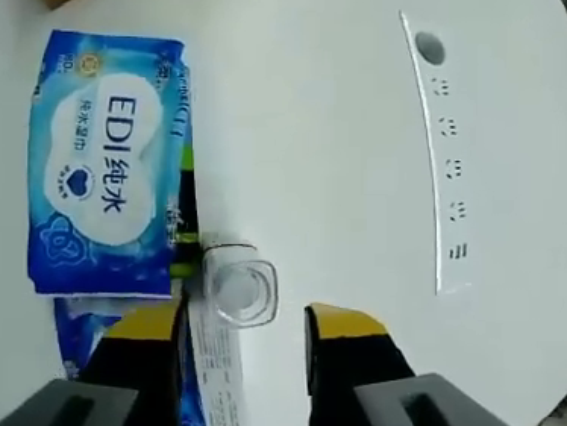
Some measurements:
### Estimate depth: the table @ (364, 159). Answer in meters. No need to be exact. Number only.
0.26

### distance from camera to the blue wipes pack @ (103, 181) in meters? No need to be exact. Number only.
0.17

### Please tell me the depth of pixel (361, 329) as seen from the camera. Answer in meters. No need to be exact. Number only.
0.09

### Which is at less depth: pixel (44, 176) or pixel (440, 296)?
pixel (44, 176)

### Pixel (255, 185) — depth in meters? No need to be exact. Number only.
0.24

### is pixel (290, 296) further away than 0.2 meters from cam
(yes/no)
Yes.

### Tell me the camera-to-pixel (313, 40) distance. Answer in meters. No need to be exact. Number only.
0.25

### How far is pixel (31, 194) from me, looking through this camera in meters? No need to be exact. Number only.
0.16

